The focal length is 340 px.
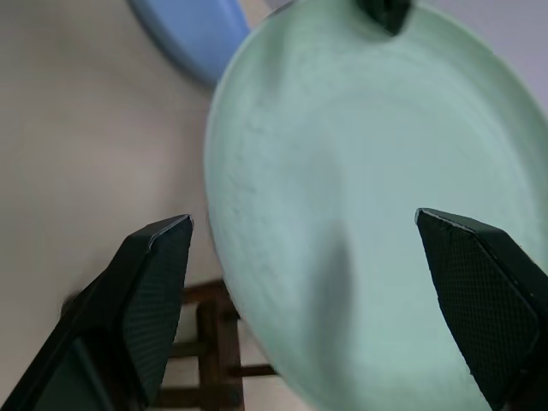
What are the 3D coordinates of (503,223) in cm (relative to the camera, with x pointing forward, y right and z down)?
(16.9, 11.7, 1.0)

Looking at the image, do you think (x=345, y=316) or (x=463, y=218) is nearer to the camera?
(x=463, y=218)

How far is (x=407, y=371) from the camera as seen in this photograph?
124 millimetres

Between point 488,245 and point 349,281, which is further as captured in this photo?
point 349,281

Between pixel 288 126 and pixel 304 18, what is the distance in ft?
0.154

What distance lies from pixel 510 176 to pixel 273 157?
131 mm

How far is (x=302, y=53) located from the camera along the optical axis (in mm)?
146

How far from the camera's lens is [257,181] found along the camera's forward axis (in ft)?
0.420

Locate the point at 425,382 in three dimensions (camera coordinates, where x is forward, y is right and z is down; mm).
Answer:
(124, 57, 66)

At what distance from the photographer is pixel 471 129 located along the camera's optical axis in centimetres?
17.9

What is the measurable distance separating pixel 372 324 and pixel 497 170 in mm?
112

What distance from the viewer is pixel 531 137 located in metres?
0.178

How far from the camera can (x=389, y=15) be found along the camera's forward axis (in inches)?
6.08

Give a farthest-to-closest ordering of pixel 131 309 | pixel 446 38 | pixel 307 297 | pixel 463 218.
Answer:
pixel 446 38 → pixel 307 297 → pixel 463 218 → pixel 131 309

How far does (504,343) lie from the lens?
0.065m

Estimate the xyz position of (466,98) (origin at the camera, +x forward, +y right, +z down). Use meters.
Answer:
(0.183, 0.107, -0.058)

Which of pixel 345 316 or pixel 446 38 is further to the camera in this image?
pixel 446 38

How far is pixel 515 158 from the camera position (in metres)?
0.176

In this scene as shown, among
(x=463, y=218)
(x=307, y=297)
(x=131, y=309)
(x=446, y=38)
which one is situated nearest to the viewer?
(x=131, y=309)

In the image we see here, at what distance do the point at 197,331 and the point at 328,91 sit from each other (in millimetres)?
172

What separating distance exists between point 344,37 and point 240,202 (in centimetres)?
9.6

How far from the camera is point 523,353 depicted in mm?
60
